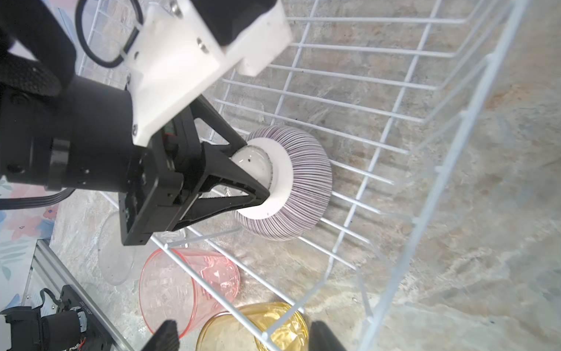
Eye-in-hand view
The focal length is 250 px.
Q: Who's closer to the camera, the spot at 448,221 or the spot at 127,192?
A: The spot at 127,192
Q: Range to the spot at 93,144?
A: ~4.3 in
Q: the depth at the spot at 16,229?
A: ~20.4 in
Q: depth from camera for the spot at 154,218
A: ~4.9 in
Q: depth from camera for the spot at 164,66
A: ~4.5 in
